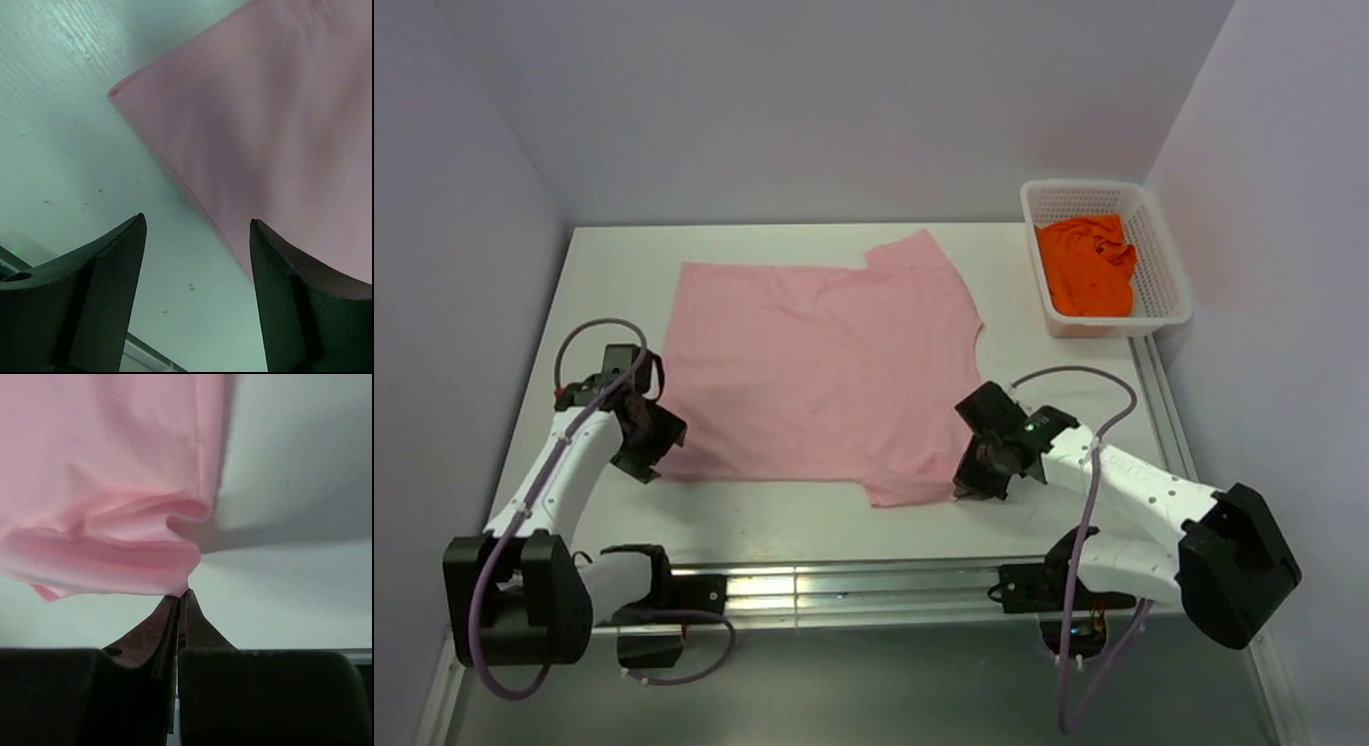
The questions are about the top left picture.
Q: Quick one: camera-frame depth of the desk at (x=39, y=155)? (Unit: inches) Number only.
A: 7.4
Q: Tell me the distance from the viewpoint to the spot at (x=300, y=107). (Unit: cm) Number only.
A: 17.7
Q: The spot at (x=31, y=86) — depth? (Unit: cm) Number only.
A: 16.7
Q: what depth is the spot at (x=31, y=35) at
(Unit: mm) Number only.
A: 154
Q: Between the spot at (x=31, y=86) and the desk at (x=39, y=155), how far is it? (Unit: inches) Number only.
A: 1.6
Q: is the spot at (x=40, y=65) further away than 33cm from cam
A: no
